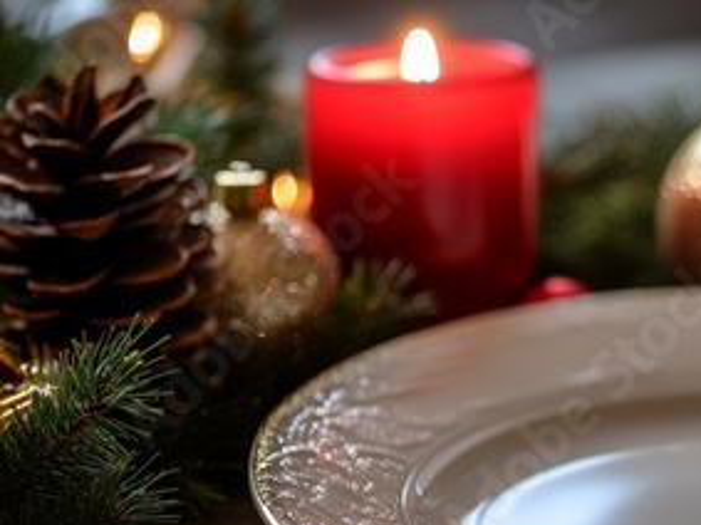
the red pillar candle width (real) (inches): 3.0
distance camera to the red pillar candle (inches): 32.1
